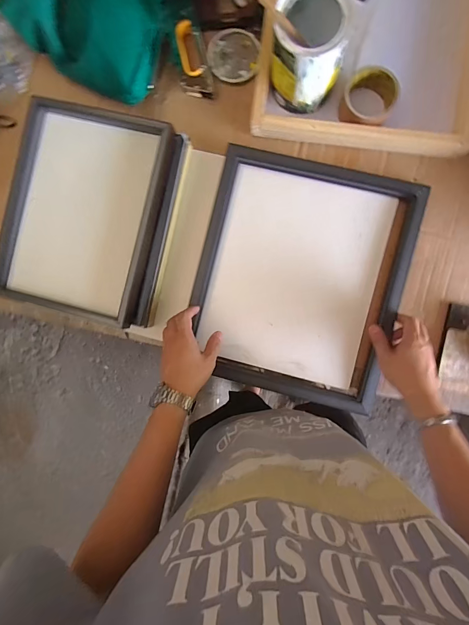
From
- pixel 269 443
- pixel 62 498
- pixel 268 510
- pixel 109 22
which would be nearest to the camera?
pixel 268 510

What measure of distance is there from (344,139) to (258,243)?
0.22 m

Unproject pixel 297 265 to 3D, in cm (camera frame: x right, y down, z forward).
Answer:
(11.1, -8.2, 58.5)

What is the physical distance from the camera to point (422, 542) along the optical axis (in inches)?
11.13

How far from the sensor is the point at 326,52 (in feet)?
1.50

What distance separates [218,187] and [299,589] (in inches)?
21.39

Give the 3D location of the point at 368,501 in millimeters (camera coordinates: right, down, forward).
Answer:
(134, 189, 333)

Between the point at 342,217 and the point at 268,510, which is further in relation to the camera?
the point at 342,217

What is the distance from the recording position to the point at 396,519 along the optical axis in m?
0.31

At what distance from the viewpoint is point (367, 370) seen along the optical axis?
567 millimetres

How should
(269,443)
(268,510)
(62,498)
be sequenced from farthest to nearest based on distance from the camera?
1. (62,498)
2. (269,443)
3. (268,510)

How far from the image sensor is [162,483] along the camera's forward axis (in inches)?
16.30

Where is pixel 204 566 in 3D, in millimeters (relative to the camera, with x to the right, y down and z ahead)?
(-24, 196, 257)

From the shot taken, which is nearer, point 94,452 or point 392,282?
point 392,282

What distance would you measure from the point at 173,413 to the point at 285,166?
17.71 inches

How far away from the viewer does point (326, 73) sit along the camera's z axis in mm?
496

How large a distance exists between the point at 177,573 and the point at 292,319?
0.41 meters

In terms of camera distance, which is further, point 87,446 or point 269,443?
point 87,446

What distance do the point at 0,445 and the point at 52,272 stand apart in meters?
1.27

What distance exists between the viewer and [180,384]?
469 mm

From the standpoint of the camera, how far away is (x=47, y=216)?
559 mm

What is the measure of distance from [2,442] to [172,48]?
61.94 inches

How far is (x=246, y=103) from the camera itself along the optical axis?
1.912 ft
